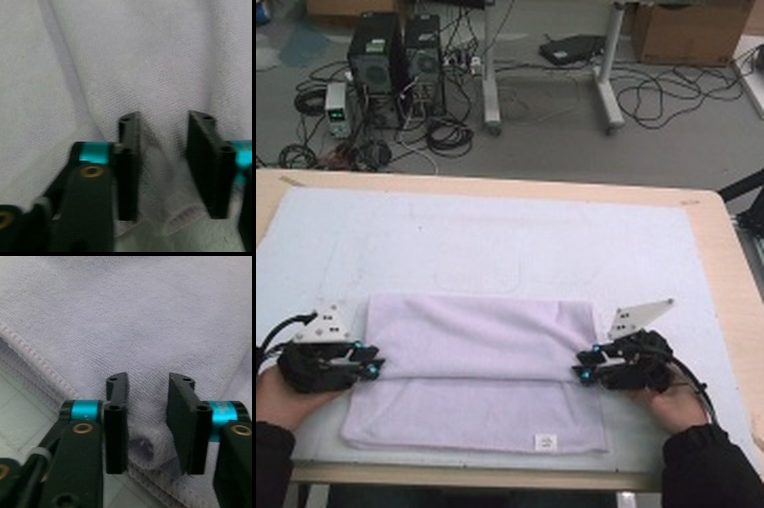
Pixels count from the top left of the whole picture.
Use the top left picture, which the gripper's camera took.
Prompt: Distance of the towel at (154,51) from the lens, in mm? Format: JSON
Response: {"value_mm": 132}

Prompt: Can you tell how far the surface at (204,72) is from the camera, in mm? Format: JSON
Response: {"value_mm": 117}

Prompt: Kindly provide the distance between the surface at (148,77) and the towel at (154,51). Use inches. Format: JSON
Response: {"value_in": 0.8}

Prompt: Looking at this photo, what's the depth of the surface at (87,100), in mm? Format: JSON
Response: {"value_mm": 120}

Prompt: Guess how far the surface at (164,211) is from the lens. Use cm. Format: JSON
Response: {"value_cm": 8.6}

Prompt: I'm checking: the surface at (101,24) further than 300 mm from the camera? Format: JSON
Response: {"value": false}

